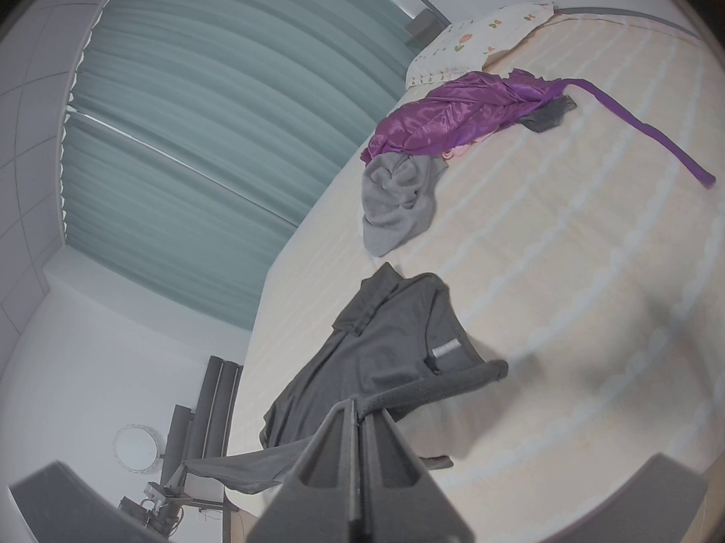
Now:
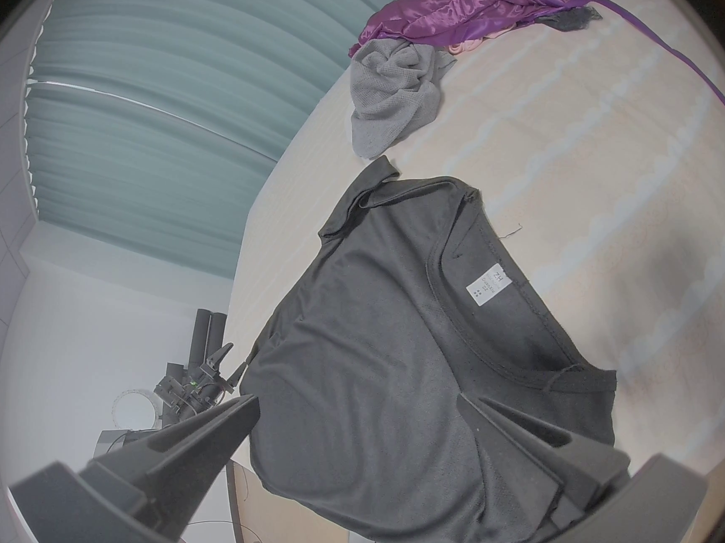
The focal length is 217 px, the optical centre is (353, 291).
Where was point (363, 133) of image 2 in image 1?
[372, 236]
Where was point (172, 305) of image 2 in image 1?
[185, 350]
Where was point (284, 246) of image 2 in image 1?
[303, 317]
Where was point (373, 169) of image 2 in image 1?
[380, 276]
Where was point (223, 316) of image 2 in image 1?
[235, 366]
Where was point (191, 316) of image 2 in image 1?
[203, 362]
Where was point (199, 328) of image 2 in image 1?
[210, 374]
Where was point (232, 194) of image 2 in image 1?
[253, 252]
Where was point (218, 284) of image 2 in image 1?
[233, 333]
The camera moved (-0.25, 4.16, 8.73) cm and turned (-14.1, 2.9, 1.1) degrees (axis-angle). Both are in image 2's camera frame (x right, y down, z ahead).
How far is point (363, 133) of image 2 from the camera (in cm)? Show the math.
Match in image 1: (372, 236)
Lens distortion: too large to triangulate
Estimated depth ≈ 30.2 cm
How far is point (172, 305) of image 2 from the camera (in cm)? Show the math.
Match in image 1: (185, 350)
Lens distortion: too large to triangulate
Estimated depth ≈ 198.2 cm
